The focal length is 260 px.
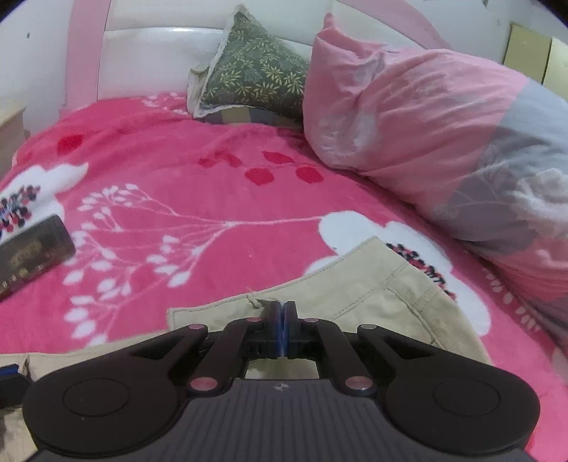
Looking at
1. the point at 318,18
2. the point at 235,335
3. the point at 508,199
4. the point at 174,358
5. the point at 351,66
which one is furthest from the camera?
the point at 318,18

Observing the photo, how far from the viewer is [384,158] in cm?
34.5

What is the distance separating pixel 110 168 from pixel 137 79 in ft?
1.287

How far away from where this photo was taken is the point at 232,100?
0.444 metres

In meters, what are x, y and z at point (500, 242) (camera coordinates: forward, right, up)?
(0.258, 0.276, 0.003)

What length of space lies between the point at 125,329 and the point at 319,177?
0.333m

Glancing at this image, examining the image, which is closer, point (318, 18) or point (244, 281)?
point (244, 281)

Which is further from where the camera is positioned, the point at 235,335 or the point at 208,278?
the point at 208,278

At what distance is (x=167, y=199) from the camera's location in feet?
0.891

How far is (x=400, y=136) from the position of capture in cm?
30.6

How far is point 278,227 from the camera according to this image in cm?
28.3

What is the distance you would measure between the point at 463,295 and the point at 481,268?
9.4 centimetres

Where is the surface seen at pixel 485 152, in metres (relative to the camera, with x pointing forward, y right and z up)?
(0.225, 0.229, 0.106)

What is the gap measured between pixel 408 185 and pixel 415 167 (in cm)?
3.3

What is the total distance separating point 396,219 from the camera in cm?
35.3

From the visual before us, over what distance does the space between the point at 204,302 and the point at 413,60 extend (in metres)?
0.367

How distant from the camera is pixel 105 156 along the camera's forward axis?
29.0 cm

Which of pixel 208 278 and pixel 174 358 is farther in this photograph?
pixel 208 278

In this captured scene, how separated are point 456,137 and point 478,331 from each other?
226mm

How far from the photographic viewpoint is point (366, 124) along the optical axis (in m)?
0.337

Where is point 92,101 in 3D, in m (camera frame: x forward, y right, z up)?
(0.463, -0.480, 0.359)

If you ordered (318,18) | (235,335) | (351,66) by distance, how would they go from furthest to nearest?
(318,18) → (351,66) → (235,335)

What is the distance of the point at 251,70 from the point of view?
429mm
